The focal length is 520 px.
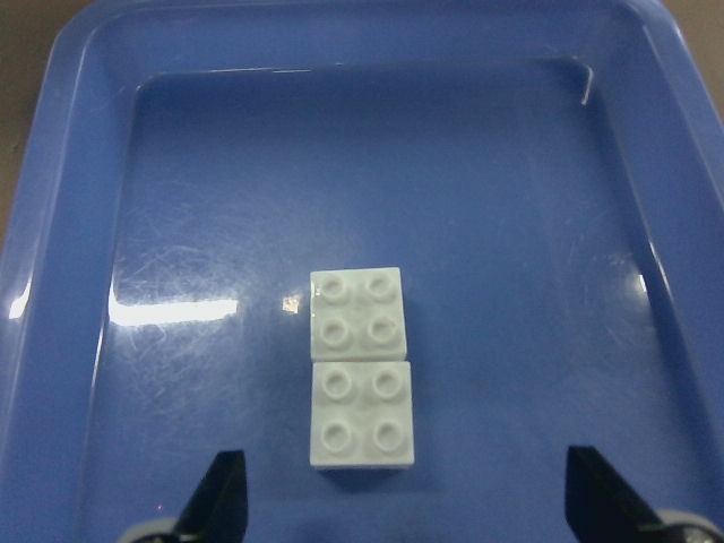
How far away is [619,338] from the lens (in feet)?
0.647

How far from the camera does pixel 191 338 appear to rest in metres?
0.197

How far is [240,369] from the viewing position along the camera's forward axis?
192 mm

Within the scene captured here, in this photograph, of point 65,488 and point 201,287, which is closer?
point 65,488

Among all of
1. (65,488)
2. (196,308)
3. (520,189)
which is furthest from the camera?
(520,189)

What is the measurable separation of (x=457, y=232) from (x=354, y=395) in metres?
0.084

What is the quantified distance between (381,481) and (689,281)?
13.5 cm

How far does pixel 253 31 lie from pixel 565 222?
163mm

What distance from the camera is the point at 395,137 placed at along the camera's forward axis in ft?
0.776

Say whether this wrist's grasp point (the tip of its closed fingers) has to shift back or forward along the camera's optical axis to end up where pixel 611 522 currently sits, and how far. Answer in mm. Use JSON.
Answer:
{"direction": "back", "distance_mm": 41}

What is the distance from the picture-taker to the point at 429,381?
19.1 cm

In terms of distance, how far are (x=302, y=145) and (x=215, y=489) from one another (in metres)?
0.155

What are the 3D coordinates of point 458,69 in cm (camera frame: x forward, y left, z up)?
(25.4, -4.4, 9.6)

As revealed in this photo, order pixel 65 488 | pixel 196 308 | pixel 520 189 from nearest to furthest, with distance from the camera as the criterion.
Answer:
1. pixel 65 488
2. pixel 196 308
3. pixel 520 189

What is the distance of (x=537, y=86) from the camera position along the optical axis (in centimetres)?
24.9

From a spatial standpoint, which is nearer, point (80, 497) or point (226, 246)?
point (80, 497)

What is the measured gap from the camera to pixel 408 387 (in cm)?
17.0

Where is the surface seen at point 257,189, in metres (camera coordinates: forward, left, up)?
(0.225, 0.048, 0.034)

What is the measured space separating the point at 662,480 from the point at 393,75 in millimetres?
202

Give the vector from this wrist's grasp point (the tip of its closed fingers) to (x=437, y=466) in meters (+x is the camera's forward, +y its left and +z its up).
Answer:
(0.019, -0.013, -0.008)

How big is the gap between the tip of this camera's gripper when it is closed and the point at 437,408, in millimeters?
32

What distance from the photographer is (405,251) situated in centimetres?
21.3

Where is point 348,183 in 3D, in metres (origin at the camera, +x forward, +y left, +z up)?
(0.226, 0.009, 0.036)

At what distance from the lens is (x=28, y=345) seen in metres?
0.167

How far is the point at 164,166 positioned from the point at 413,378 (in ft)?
0.462

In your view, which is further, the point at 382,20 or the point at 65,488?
the point at 382,20

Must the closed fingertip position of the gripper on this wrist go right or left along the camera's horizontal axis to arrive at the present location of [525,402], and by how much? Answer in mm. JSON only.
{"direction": "right", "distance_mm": 45}
